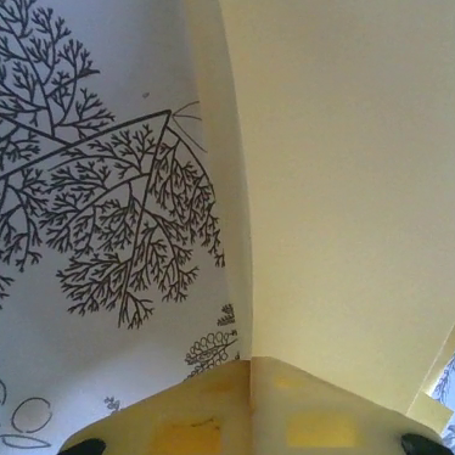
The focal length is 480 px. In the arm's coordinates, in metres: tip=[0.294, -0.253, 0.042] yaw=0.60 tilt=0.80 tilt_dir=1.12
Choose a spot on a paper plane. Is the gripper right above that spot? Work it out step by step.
Paper plane: at (374, 161)
Where the gripper would land: (180, 347)
Offset right in the picture: about 0.046 m
Offset up in the picture: about 0.044 m
Picture right, in the arm's axes = (cos(yaw), sin(yaw)) = (cos(0.60), sin(0.60)) = (0.825, 0.565)
Picture up, in the arm's axes = (-sin(yaw), cos(yaw)) = (-0.565, 0.825)
Move = offset right * picture right + offset up * picture up = 0.046 * (0.825, 0.565) + 0.044 * (-0.565, 0.825) = (0.013, 0.062) m
New position = tip + move = (0.294, -0.253) + (0.013, 0.062) = (0.307, -0.191) m
Length of the move = sqrt(0.013^2 + 0.062^2) = 0.063 m
Lined up (within 0.02 m)? 0.063 >= 0.02, so no
